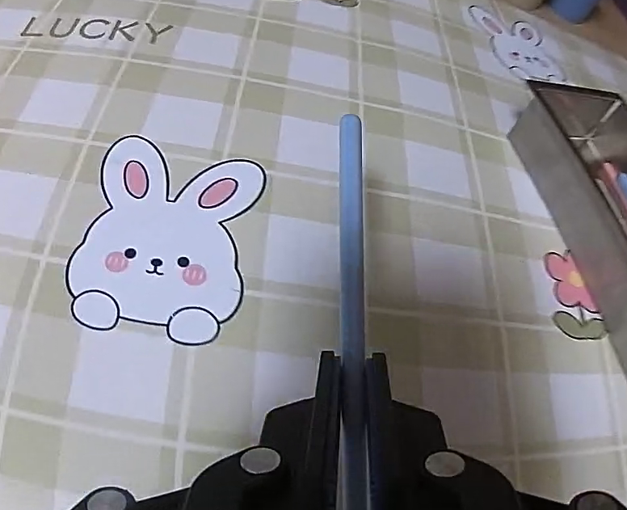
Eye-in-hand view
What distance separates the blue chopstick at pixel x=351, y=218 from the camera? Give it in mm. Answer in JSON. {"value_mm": 150}
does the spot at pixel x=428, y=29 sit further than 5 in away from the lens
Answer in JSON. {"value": true}
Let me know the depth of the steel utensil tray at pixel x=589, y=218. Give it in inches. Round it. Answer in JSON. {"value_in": 9}
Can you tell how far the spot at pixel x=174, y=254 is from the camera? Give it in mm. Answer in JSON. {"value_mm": 192}
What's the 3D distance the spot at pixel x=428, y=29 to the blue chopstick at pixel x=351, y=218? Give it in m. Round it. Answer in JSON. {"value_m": 0.24}
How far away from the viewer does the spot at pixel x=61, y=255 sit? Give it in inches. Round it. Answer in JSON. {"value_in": 7}
